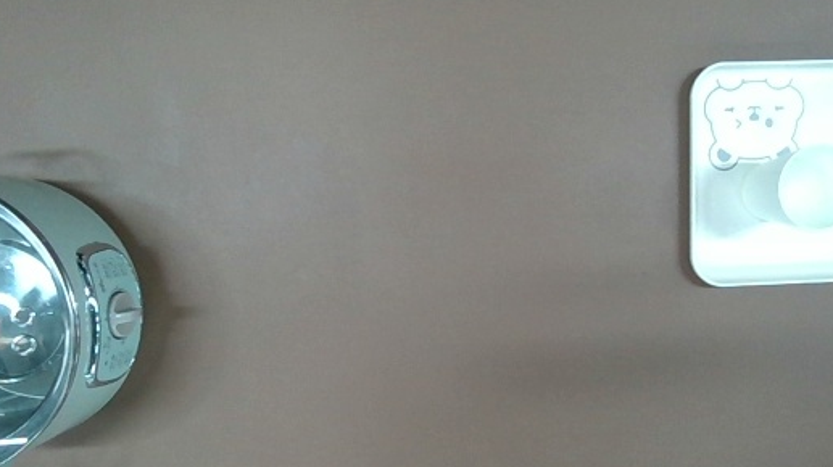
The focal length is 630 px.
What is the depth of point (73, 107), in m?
0.597
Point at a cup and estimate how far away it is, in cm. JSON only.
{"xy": [817, 187], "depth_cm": 52.9}
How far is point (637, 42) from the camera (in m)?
0.613
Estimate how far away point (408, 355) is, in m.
0.631
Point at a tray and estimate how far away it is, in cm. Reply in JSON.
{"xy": [817, 252], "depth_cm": 63.6}
